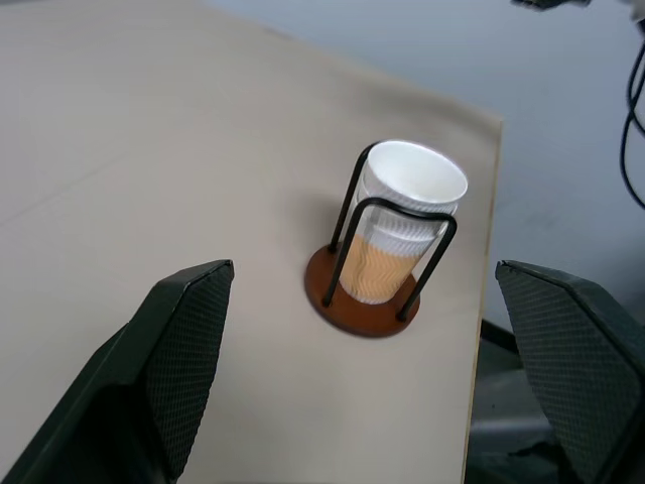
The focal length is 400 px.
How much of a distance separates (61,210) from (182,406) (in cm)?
34.5

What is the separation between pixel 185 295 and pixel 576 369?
0.241ft

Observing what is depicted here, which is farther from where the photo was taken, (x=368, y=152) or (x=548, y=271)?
(x=368, y=152)

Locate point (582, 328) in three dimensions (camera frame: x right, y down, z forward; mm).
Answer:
(47, 15, 71)

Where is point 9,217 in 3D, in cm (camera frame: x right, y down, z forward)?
(-26.2, -2.3, 32.8)

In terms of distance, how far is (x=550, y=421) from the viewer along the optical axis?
0.08 metres

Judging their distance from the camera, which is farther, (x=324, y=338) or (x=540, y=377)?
(x=324, y=338)

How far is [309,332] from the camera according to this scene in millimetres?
308

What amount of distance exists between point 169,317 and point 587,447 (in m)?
0.08

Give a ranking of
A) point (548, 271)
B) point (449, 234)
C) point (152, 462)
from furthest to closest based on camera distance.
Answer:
1. point (449, 234)
2. point (548, 271)
3. point (152, 462)

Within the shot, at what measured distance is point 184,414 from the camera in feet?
0.24

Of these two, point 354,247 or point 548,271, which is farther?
point 354,247

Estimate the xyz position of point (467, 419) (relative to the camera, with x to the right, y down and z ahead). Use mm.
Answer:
(104, 127, 286)

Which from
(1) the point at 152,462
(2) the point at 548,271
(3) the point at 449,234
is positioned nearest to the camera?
(1) the point at 152,462

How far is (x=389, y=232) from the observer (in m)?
0.28

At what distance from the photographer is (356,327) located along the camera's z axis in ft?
1.02

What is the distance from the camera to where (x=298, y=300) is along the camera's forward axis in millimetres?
326

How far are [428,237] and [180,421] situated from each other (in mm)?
239

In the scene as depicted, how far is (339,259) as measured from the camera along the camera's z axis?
0.983ft

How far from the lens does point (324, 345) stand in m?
0.30

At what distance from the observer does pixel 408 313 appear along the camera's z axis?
33.0 cm

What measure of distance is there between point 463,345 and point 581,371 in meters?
0.28

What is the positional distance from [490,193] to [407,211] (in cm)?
29.9
